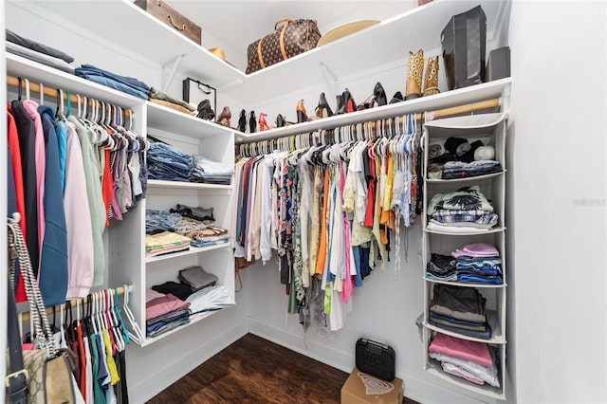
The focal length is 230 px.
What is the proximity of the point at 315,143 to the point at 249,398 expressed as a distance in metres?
1.74

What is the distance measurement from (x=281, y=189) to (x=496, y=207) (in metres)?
1.18

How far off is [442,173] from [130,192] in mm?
1539

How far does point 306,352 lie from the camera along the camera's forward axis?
1.95 meters

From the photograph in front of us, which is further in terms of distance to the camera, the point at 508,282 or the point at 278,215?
the point at 278,215

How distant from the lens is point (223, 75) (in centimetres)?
178

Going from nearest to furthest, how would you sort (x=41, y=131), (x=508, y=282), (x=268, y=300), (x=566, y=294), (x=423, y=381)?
(x=566, y=294) → (x=41, y=131) → (x=508, y=282) → (x=423, y=381) → (x=268, y=300)

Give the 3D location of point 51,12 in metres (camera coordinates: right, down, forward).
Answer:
(-1.30, -0.98, 1.21)

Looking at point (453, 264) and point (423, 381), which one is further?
point (423, 381)

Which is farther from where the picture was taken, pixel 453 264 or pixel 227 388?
pixel 227 388

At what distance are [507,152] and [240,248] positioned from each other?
164cm

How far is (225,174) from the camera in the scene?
1651 mm

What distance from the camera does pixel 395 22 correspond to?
123cm

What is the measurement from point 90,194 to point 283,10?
5.94ft

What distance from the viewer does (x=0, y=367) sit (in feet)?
1.14

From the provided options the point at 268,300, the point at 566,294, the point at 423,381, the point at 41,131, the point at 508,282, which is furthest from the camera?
the point at 268,300

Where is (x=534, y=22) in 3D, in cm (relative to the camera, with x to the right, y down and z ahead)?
(74, -58, 75)

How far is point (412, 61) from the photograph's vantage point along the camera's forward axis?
129 centimetres

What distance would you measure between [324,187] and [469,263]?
816 millimetres

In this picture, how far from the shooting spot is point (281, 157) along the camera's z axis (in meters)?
1.56

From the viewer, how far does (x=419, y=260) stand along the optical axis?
1.51 meters

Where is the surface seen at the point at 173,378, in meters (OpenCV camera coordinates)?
(-0.94, 1.28, 1.68)

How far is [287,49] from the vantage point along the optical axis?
5.31 ft
